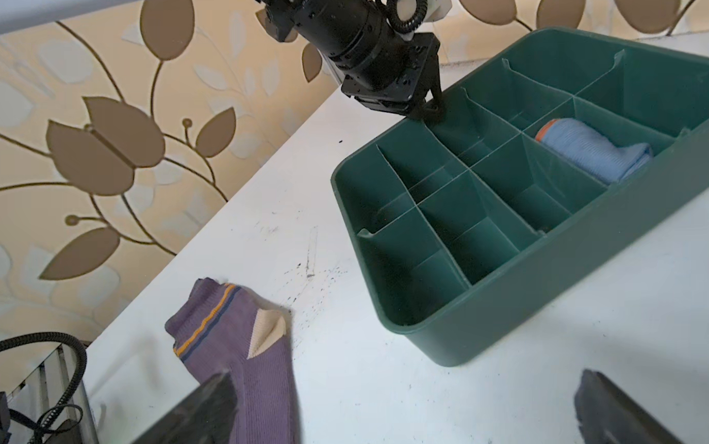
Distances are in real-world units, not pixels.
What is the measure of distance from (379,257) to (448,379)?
0.12m

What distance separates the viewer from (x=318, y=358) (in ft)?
1.20

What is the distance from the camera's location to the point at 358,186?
425mm

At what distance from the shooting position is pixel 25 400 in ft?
2.06

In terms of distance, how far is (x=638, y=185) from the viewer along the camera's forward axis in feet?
0.67

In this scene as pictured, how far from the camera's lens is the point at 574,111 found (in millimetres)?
290

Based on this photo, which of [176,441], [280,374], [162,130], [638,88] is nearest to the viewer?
[176,441]

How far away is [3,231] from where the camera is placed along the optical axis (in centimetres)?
59.7

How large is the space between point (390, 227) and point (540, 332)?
0.15 m

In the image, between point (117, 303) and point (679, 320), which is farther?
point (117, 303)

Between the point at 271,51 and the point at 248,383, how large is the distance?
654 mm

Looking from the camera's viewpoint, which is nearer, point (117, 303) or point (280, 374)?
point (280, 374)

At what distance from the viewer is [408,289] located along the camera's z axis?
0.35m

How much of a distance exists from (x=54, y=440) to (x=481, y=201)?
1.895ft

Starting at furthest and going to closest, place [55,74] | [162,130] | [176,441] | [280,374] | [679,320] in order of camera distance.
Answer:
[162,130] → [55,74] → [280,374] → [679,320] → [176,441]

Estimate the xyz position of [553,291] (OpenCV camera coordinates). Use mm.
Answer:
(157, 51, 257)

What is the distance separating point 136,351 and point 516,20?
0.73 m

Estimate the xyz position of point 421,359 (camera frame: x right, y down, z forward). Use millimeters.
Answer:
(60, 110, 302)

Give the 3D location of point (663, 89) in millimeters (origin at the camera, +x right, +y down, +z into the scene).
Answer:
(264, -105, 254)

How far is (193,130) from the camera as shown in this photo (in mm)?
724

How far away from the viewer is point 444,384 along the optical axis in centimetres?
27.8

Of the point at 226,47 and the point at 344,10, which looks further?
the point at 226,47

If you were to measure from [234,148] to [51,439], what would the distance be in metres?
0.49
